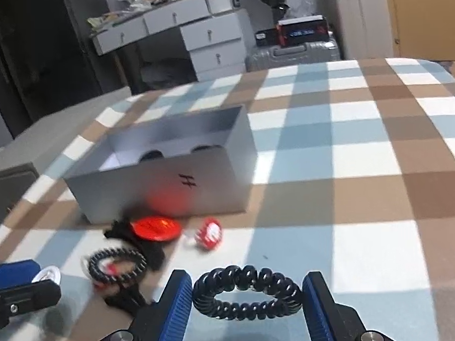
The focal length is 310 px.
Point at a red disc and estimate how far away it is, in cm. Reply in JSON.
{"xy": [155, 228], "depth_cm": 25.8}
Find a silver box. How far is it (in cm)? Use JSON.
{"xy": [110, 183], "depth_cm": 27.1}
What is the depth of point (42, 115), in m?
2.069
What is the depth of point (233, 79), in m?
0.650
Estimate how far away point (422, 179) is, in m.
0.244
